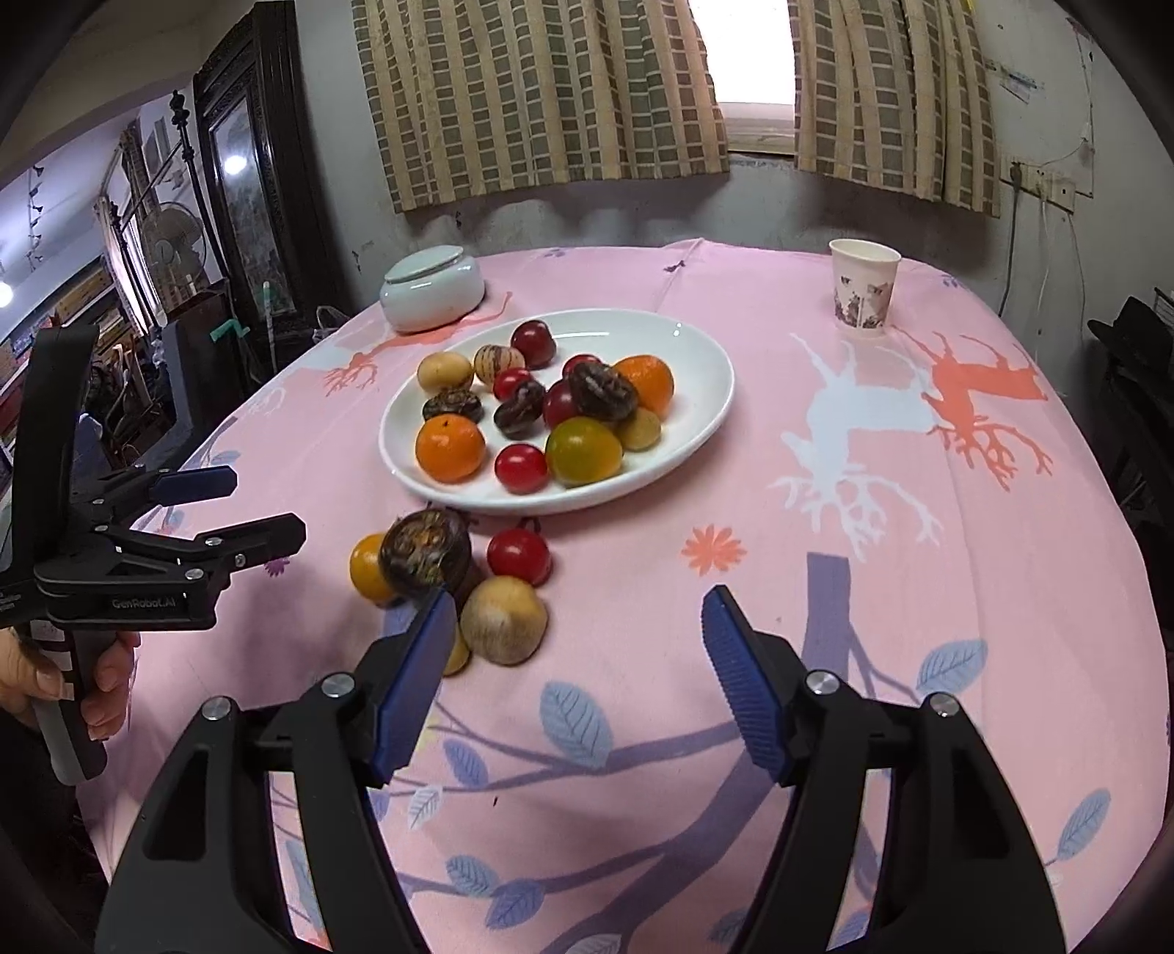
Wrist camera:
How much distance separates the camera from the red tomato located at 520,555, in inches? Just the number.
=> 8.6
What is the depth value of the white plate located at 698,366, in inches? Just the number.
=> 12.8
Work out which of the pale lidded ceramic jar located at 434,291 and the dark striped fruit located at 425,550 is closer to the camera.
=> dark striped fruit
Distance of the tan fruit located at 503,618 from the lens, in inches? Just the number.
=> 7.4
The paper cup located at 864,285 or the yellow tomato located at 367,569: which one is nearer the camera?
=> yellow tomato
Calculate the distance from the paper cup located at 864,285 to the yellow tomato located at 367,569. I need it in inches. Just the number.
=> 17.4
